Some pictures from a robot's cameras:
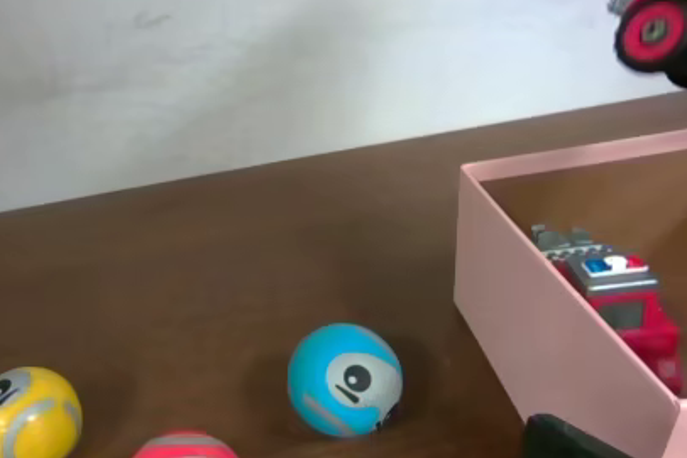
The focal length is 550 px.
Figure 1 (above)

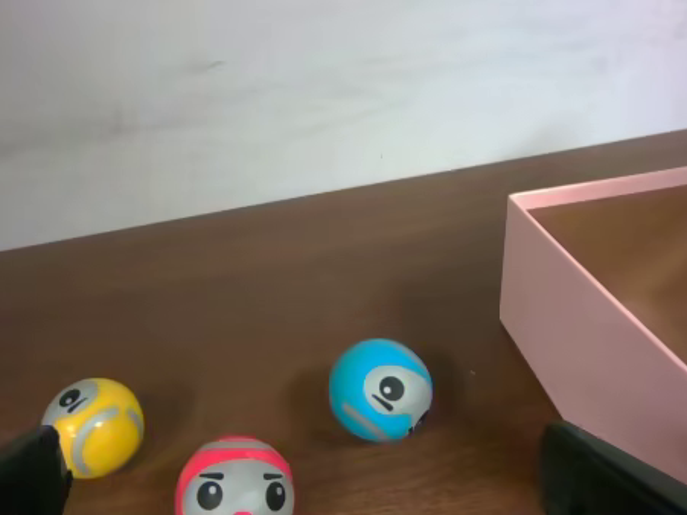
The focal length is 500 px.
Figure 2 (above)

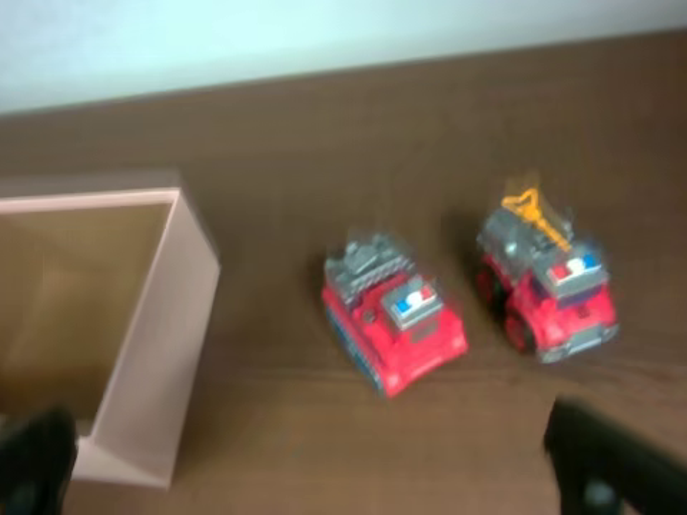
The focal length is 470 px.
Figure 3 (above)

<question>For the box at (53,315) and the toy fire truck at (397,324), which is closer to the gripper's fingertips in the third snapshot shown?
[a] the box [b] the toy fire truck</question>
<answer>b</answer>
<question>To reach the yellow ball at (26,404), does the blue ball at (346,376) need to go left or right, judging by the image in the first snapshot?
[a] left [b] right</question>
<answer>a</answer>
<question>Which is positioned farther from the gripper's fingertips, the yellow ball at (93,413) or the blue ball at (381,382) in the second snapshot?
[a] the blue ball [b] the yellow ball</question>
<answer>b</answer>
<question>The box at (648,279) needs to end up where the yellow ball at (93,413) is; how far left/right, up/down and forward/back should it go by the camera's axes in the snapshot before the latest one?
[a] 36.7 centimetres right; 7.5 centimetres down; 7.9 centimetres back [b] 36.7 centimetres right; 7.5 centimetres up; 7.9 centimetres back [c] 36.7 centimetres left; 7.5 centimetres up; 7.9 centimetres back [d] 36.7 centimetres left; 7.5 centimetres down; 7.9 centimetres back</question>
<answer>d</answer>
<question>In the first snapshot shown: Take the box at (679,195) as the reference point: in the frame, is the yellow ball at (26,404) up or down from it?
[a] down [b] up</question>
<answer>a</answer>
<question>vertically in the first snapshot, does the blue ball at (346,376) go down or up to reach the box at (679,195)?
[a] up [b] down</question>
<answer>a</answer>
